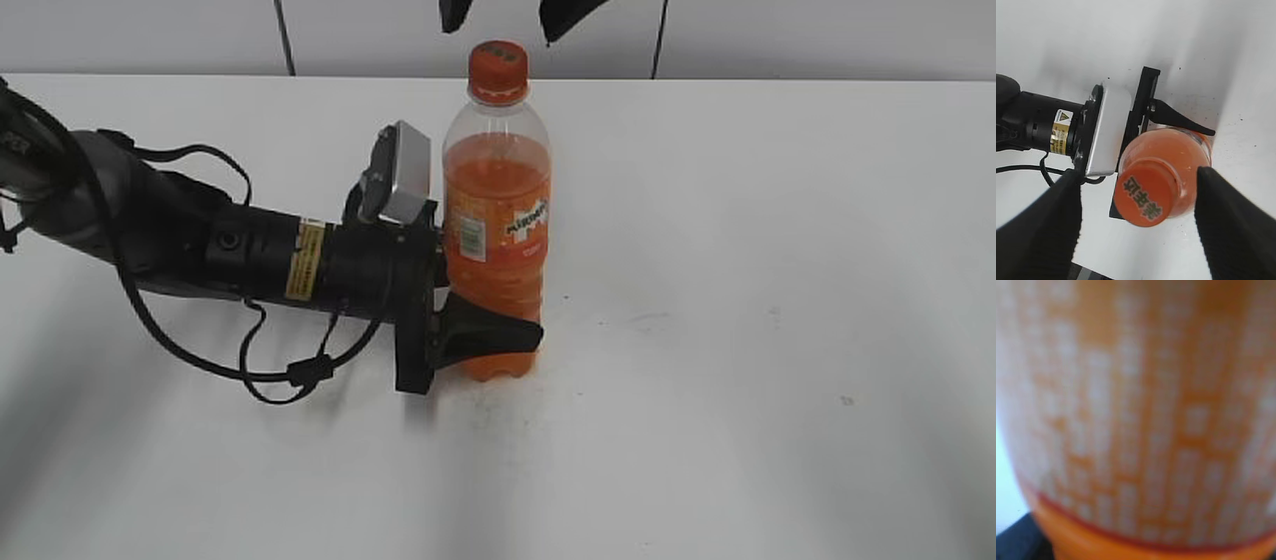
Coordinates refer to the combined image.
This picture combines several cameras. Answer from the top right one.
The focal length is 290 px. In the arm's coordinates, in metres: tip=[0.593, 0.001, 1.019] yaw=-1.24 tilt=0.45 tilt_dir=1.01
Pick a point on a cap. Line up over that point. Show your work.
Cap: at (1148, 197)
Going straight down, the gripper lands at: (1144, 183)
Gap right in the picture ≈ 0.001 m
Gap up in the picture ≈ -0.007 m
Picture right, in the arm's axes = (cos(yaw), sin(yaw)) = (cos(-1.24), sin(-1.24)) = (0.325, -0.946)
Picture up, in the arm's axes = (-sin(yaw), cos(yaw)) = (0.946, 0.325)
Move = gap right × picture right + gap up × picture up = 0.001 × (0.325, -0.946) + (-0.007) × (0.946, 0.325) = (-0.006, -0.003) m
Target = tip + move = (0.593, 0.001) + (-0.006, -0.003) = (0.587, -0.002) m
Length of the move = √((-0.006)² + (-0.003)²) = 0.007 m
Lined up before moving (within 0.02 m)? 0.007 < 0.02, so yes
